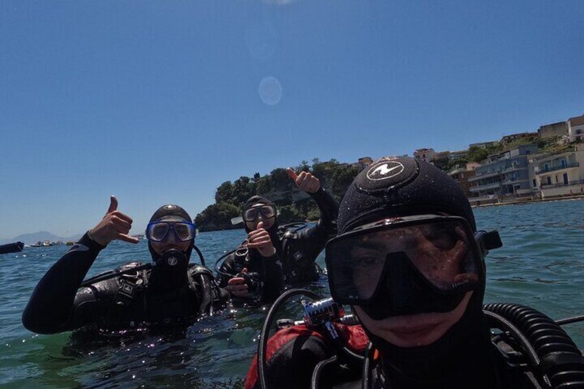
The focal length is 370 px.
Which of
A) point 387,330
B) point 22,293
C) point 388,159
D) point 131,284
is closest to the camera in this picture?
point 387,330

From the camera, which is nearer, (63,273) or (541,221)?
(63,273)

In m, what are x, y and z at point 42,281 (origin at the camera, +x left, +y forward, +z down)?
(1.95, 2.88, 0.68)

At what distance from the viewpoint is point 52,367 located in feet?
11.4

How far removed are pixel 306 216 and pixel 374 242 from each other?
64.6m

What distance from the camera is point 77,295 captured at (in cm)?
331

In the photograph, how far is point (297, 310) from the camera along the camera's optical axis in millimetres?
4707

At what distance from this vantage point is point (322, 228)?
17.4 feet

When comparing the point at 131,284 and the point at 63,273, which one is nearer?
the point at 63,273

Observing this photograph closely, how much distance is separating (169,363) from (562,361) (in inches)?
116

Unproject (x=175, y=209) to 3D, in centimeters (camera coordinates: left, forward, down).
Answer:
(140, 446, 18)

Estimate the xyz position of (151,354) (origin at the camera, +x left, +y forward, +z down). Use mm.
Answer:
(1271, 3324, 1448)

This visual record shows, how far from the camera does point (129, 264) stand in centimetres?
420

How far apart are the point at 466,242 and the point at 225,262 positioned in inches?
205

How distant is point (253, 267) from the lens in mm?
5562

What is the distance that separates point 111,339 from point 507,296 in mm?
4757

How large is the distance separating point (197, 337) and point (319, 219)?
2400mm

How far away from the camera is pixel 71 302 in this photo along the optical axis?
298 centimetres

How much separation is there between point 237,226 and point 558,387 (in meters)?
78.6

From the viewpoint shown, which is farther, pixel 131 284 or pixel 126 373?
pixel 131 284

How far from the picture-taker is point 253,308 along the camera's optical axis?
466 cm

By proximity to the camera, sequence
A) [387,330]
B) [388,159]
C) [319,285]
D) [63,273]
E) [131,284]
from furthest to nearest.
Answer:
[319,285], [131,284], [63,273], [388,159], [387,330]

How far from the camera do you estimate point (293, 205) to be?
234ft
